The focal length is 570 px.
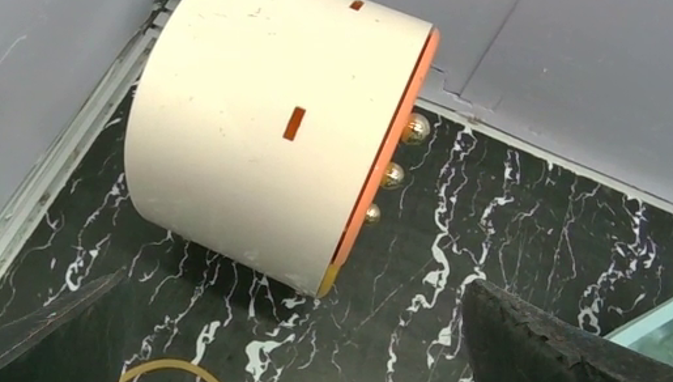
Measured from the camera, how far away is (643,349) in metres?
0.573

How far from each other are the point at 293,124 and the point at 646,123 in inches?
17.57

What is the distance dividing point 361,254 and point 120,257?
24.5 centimetres

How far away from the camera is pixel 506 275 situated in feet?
2.005

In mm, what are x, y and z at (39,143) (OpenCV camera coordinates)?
(-322, -52, 596)

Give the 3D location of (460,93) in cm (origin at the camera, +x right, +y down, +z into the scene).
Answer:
(14.7, -11.5, 68.8)

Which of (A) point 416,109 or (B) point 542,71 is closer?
(B) point 542,71

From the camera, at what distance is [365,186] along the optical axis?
14.36 inches

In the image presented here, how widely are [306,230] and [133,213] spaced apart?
0.869ft

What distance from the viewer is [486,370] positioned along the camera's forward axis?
130mm

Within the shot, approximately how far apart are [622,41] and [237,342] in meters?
0.468

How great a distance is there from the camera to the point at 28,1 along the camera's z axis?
19.45 inches

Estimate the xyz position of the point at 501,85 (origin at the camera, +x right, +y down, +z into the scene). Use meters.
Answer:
(0.185, -0.118, 0.657)

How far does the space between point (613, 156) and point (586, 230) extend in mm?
97

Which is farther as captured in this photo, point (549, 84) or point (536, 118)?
point (536, 118)

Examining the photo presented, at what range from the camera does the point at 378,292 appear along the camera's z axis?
0.578 metres

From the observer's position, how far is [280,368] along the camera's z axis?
52.8cm

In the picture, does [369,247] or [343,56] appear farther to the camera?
[369,247]

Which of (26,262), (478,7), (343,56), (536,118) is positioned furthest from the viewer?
(536,118)

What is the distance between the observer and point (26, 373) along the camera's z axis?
0.089 m

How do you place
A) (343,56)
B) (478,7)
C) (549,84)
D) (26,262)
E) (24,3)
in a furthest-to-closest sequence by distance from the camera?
1. (549,84)
2. (478,7)
3. (26,262)
4. (24,3)
5. (343,56)

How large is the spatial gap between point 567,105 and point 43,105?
56.5cm

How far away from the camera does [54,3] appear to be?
53.0cm
